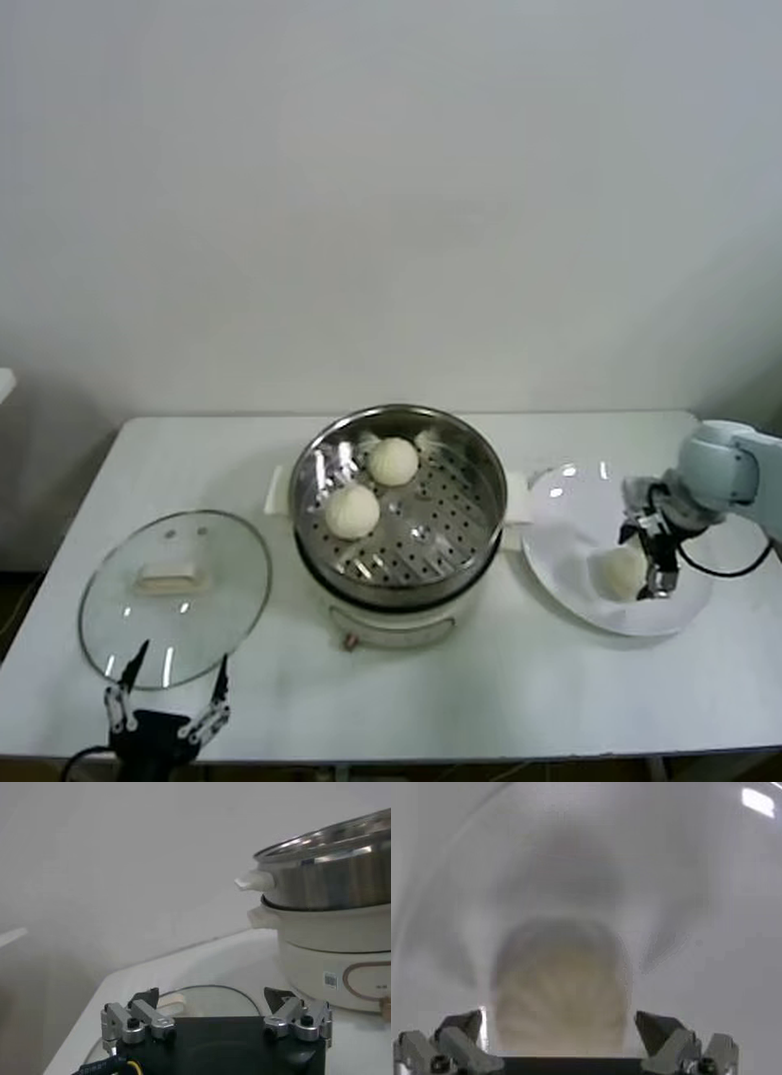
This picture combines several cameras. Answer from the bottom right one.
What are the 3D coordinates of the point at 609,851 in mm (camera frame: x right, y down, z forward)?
(13, -47, 251)

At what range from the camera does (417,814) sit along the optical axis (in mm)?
238

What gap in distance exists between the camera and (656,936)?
265 millimetres

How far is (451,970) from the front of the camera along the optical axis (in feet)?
0.766

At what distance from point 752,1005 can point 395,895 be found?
241 mm

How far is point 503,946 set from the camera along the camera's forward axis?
243 mm

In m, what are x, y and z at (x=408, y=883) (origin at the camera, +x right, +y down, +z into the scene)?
(-0.110, -0.028, 0.239)

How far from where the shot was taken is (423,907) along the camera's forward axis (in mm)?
222

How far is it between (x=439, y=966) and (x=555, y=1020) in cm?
7.9

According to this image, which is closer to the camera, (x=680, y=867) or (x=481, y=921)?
(x=481, y=921)

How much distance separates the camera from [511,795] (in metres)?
0.225

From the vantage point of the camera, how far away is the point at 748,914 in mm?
277

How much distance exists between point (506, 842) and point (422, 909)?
62mm

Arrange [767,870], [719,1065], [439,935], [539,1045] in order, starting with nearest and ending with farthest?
1. [719,1065]
2. [439,935]
3. [539,1045]
4. [767,870]

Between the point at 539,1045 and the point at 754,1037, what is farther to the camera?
the point at 754,1037

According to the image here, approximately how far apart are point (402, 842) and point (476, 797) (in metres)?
0.053

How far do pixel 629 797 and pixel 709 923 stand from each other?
9.6 cm

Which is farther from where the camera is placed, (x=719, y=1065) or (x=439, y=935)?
(x=439, y=935)

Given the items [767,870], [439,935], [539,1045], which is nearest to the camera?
[439,935]

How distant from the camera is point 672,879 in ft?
0.865

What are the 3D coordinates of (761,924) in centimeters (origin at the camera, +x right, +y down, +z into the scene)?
(11.4, -0.3, 27.9)

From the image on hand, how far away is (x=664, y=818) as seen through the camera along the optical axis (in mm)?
253

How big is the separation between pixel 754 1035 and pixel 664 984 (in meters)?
0.072
